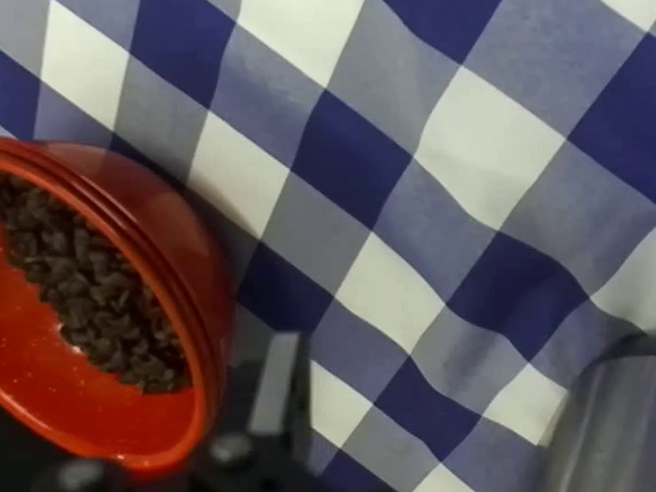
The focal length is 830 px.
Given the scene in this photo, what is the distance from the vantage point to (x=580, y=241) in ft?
0.931

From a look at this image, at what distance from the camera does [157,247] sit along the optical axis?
312 mm

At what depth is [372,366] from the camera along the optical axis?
37.2cm

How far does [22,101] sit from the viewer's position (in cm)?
39.9

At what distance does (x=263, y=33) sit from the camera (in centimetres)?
30.9

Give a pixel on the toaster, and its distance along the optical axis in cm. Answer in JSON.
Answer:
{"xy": [615, 451], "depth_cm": 24.0}

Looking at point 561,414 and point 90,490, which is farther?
point 561,414

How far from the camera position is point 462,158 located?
0.292 m

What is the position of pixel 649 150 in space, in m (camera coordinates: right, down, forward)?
(0.100, -0.030, 0.255)

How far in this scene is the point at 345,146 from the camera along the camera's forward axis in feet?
1.037

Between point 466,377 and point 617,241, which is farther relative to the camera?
point 466,377

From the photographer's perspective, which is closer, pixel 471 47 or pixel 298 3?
pixel 471 47

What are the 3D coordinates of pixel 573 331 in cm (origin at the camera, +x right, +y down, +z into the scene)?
(9.2, 3.2, 30.5)

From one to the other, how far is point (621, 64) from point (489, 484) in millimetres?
206

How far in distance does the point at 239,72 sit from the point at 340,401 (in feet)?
0.537

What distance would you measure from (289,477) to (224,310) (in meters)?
0.241

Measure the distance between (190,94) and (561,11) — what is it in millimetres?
158

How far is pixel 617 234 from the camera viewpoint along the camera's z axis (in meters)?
0.276
